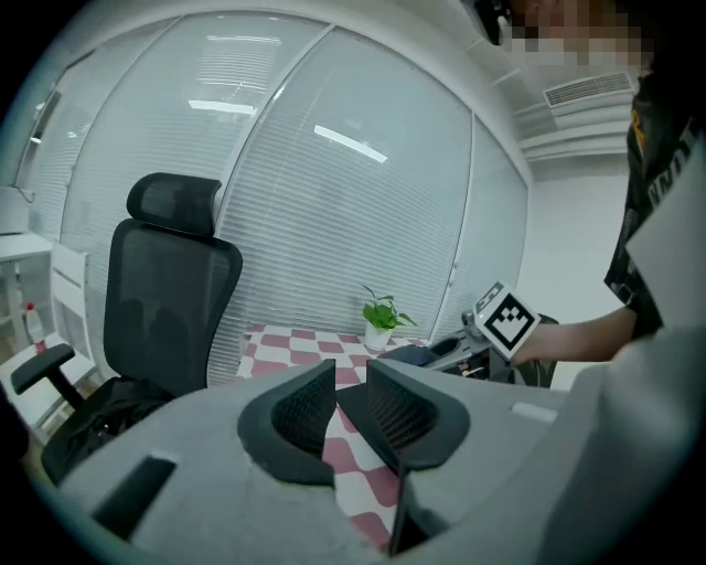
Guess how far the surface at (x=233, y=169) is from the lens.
434 mm.
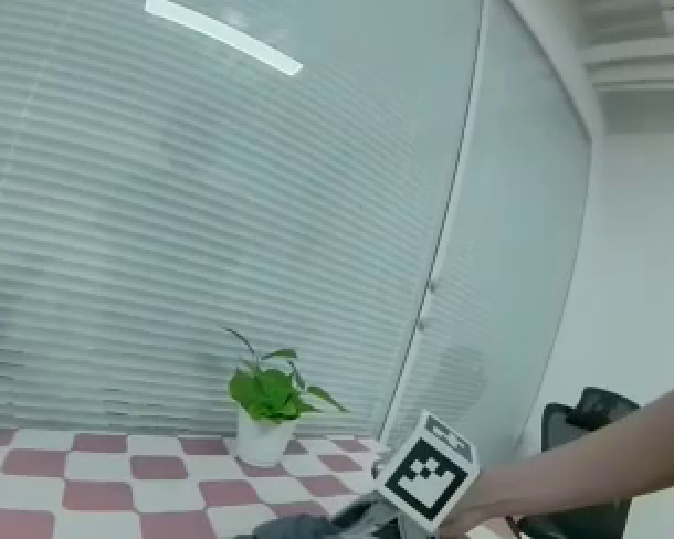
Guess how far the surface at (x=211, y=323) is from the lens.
575 mm.
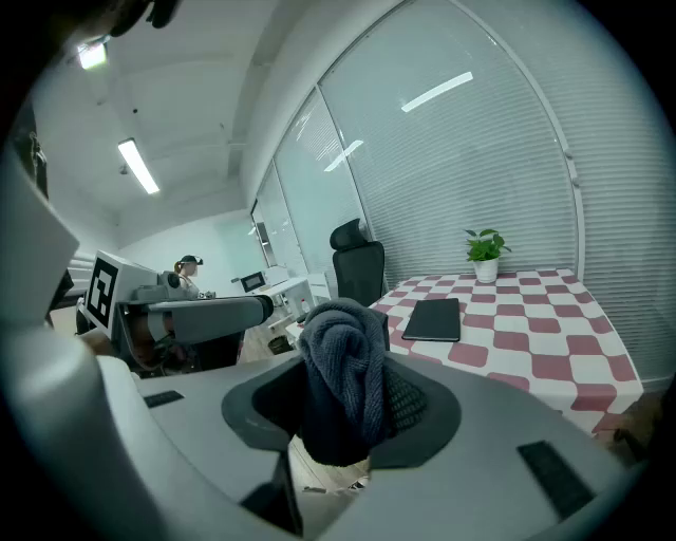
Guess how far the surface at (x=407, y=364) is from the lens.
77 mm.
